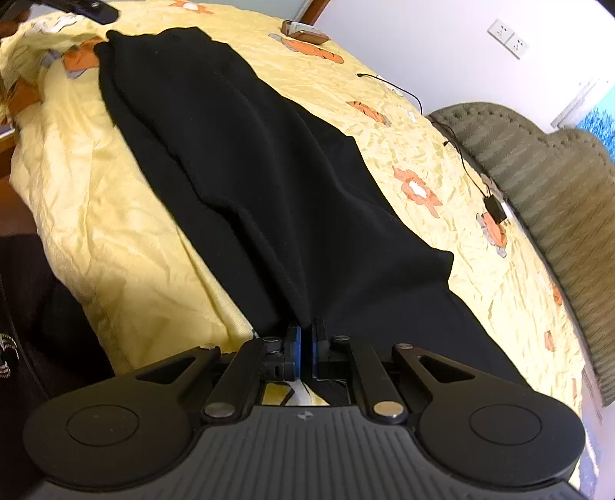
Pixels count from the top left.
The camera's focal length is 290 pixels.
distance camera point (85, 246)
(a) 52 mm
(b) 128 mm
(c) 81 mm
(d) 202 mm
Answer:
b
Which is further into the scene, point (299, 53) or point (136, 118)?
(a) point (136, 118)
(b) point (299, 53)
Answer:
b
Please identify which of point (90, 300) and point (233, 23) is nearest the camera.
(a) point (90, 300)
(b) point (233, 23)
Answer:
a
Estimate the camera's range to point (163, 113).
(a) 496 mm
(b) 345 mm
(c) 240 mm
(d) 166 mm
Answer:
d
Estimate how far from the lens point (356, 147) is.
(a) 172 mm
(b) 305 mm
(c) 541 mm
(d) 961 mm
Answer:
b
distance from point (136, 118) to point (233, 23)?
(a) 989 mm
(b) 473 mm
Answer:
b
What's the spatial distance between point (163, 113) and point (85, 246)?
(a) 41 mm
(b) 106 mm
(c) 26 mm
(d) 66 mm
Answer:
b
